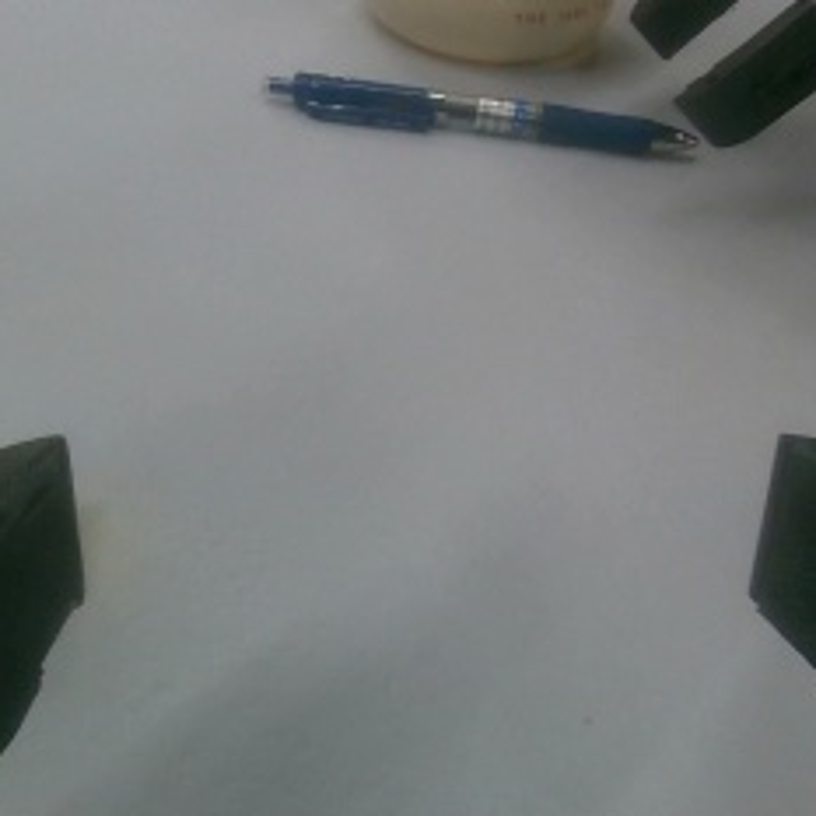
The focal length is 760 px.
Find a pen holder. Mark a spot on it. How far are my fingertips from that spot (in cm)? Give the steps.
Where the fingertips would meet: at (409, 464), depth: about 11.2 cm
Pen holder: at (485, 43), depth: about 28.1 cm
Ahead = object depth - fingertip depth = 28.1 - 11.2 = 16.9 cm
Right of the fingertips: about 4.4 cm
Down from the fingertips: about -14.6 cm
Distance = sqrt(ahead^2 + right^2 + down^2) = sqrt(16.9^2 + 4.4^2 + (-14.6)^2) = 22.8 cm
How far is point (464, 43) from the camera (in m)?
0.283
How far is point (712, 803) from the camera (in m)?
0.123
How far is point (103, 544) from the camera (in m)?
0.147
